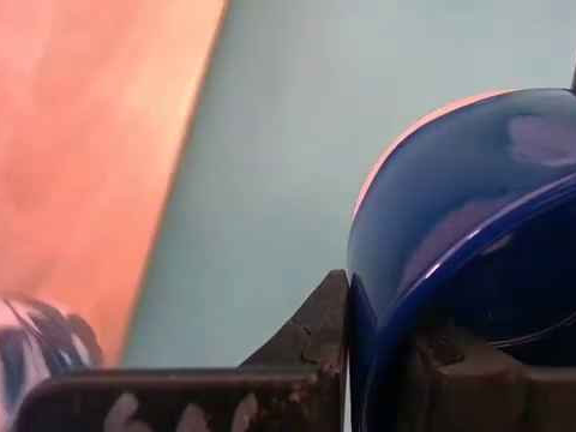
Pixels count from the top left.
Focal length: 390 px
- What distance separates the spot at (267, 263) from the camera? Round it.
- Close to 25 cm.
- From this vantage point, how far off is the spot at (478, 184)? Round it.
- 7 cm.
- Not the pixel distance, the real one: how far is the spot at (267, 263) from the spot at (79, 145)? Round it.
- Just about 12 cm.
